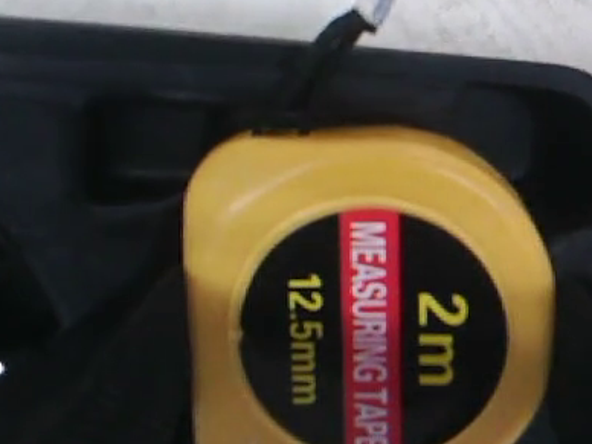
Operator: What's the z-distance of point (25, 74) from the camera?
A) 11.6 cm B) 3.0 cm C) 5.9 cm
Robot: A)
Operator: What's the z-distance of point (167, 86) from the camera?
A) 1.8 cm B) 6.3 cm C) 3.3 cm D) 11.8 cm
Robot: D)
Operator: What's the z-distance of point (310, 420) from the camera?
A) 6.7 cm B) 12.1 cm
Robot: B)
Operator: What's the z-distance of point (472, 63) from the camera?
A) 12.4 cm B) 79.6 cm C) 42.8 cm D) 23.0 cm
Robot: A)
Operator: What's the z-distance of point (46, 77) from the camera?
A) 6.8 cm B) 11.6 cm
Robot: B)
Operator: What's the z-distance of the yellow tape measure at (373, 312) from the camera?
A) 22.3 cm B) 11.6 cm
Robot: B)
